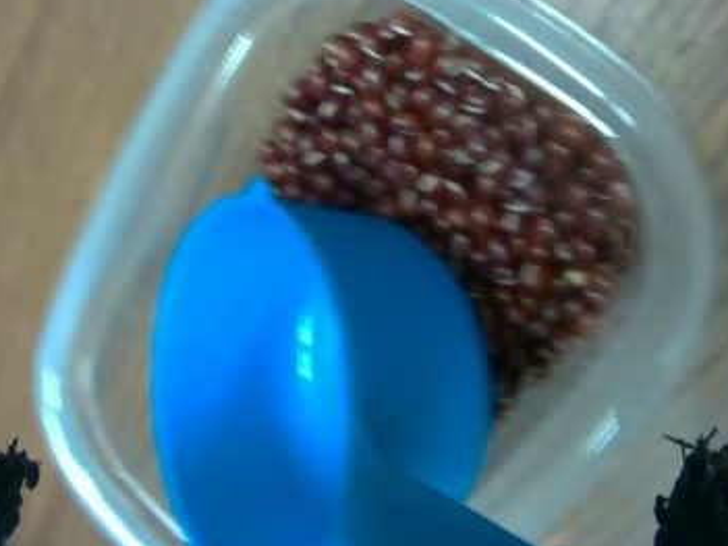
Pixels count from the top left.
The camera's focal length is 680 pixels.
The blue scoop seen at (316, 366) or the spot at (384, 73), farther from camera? the blue scoop seen at (316, 366)
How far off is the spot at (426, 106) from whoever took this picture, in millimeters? Somewhere near 152 mm.
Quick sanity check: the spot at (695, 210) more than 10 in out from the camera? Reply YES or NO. NO.
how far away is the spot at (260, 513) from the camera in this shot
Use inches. Estimated at 6.7 in.
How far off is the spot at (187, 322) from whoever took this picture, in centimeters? Somewhere near 17.0 cm.
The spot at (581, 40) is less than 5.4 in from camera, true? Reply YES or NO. NO.
